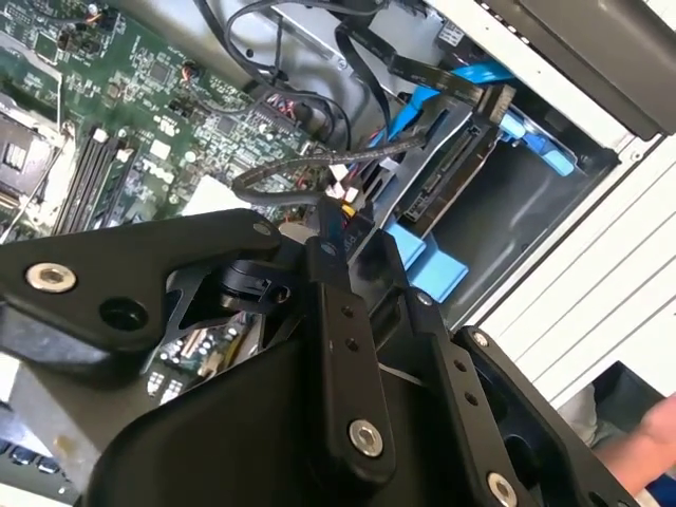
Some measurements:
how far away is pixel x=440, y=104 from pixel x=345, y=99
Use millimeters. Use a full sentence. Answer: The estimated distance from pixel x=440, y=104 to pixel x=345, y=99 is 123 millimeters.
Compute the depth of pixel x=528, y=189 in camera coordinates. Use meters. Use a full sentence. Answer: From where the picture was taken, pixel x=528, y=189 is about 0.244 meters away.
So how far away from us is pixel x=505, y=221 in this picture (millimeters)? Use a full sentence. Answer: Measured from the camera, pixel x=505, y=221 is 248 millimeters away.
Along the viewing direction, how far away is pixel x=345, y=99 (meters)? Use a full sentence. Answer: Measured from the camera, pixel x=345, y=99 is 0.324 meters away.
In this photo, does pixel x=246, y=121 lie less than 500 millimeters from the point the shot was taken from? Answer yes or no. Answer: Yes
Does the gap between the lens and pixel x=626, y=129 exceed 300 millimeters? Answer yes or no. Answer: No
